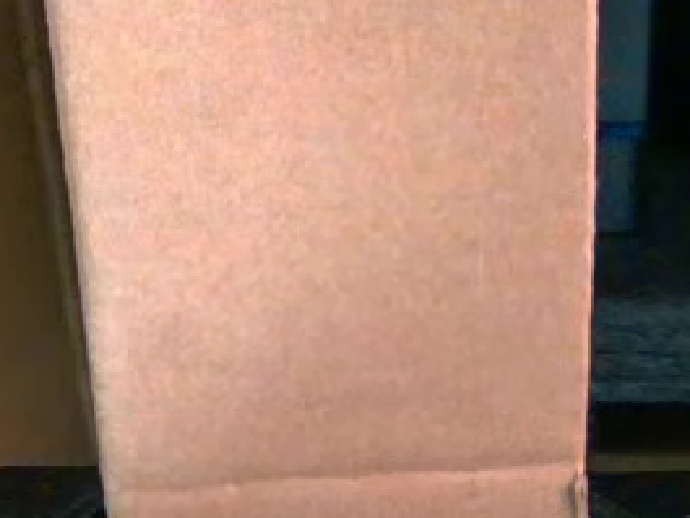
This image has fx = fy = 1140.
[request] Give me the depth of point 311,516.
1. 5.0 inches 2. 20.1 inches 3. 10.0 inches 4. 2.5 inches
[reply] 1. 5.0 inches
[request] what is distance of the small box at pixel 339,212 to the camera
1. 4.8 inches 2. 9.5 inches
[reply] 1. 4.8 inches
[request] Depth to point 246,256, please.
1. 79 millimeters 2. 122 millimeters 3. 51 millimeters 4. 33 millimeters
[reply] 2. 122 millimeters
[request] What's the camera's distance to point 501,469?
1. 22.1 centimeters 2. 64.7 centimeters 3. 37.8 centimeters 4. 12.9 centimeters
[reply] 4. 12.9 centimeters
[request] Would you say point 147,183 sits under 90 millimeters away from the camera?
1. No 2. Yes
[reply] 1. No
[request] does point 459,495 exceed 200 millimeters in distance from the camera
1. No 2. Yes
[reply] 1. No
